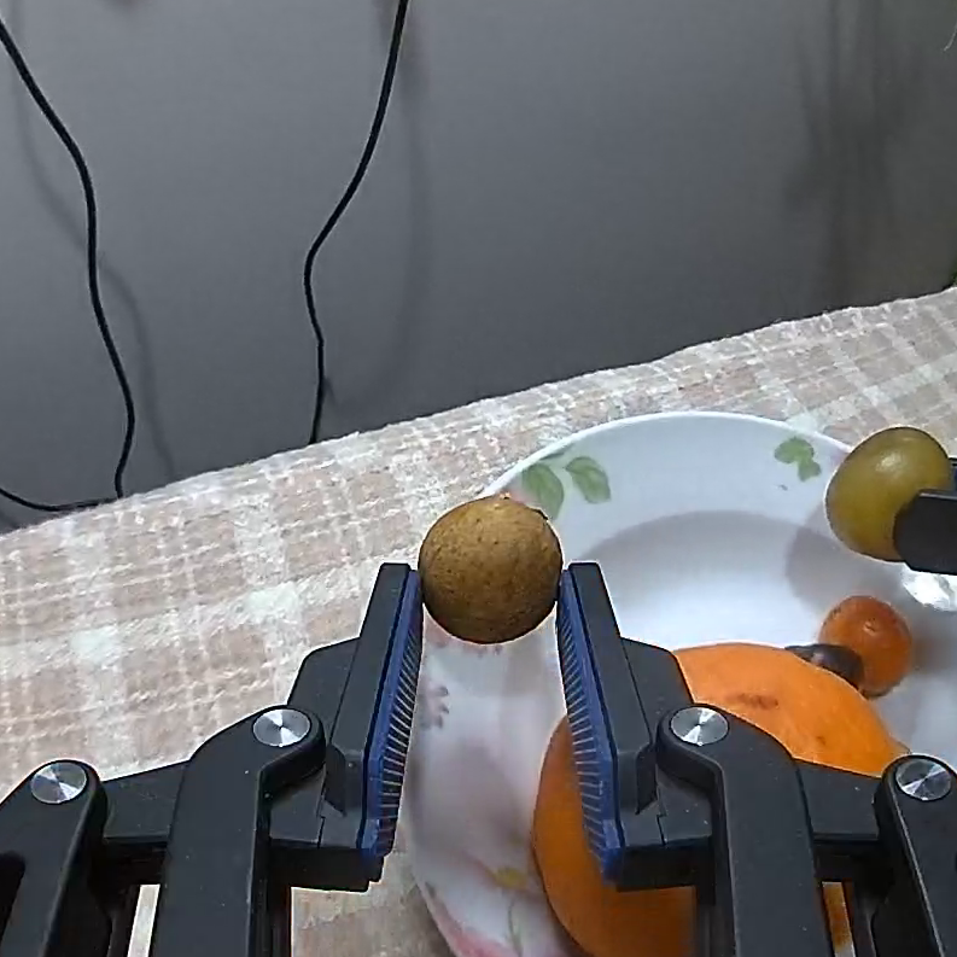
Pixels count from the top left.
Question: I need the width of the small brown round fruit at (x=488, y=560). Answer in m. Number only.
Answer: 0.023

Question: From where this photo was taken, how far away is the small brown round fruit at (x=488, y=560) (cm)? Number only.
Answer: 11.6

